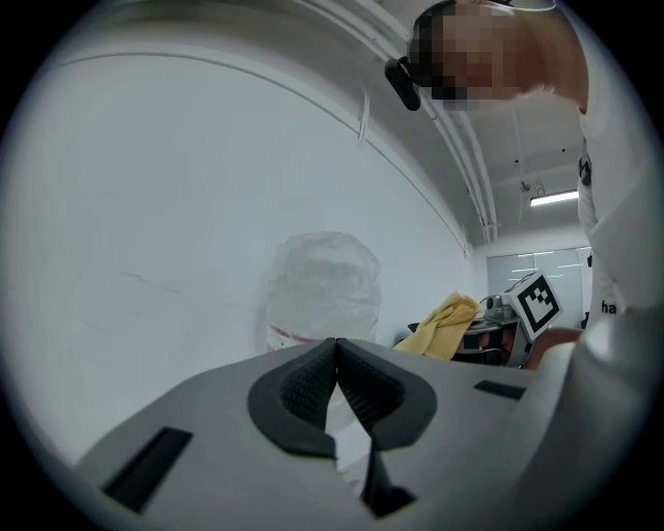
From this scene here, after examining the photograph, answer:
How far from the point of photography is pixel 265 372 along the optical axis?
0.062 metres

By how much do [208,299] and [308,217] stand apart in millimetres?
392

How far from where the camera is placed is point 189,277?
311mm

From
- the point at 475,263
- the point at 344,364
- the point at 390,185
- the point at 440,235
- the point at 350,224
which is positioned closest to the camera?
the point at 344,364

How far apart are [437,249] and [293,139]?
4.219ft

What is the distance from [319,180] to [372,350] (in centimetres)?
60.0

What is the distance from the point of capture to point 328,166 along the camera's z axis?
587mm

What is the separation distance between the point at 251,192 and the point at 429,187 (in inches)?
57.73

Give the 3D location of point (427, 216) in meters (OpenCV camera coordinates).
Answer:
(0.768, -0.378, 1.126)

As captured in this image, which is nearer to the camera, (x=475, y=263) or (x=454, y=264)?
(x=454, y=264)

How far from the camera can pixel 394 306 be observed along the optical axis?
0.765m

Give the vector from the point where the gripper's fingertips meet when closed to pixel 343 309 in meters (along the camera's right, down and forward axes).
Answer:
(0.010, 0.024, 0.143)

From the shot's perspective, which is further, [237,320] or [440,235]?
[440,235]

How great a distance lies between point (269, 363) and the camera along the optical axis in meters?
0.071

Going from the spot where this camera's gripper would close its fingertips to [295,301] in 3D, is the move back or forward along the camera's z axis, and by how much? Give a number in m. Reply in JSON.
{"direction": "forward", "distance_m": 0.152}

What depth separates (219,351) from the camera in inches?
12.96

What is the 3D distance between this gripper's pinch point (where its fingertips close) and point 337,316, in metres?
0.146

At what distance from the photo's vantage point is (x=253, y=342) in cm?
38.4

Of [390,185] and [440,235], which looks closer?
[390,185]

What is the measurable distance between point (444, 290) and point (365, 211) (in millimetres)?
1136

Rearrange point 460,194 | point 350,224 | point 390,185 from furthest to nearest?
point 460,194 → point 390,185 → point 350,224

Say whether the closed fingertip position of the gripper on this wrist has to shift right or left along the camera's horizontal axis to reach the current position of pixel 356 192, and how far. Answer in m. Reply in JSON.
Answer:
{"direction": "right", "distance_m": 0.098}

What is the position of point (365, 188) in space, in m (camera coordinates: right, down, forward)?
(0.158, -0.361, 0.706)

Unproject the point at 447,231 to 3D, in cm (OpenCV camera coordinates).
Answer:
(120.2, -32.6, 141.3)

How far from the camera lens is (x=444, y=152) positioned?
1.385m

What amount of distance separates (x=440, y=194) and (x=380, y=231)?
1285 millimetres

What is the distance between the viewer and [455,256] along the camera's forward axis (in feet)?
5.011
